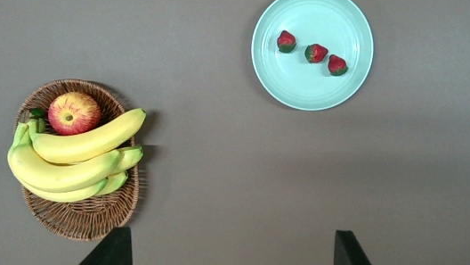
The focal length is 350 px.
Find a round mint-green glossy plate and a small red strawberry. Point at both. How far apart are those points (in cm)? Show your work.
Round mint-green glossy plate: at (317, 14), depth ≈ 57.5 cm
Small red strawberry: at (315, 53), depth ≈ 55.3 cm
Gap across the image ≈ 6.9 cm
Depth gap = 57.5 − 55.3 = 2.2 cm
Total distance = √(gap across the image² + depth gap²) = √(6.9² + 2.2²) = 7.2 cm
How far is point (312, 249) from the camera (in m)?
0.625
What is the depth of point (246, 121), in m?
0.601
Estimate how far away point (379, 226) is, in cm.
61.9
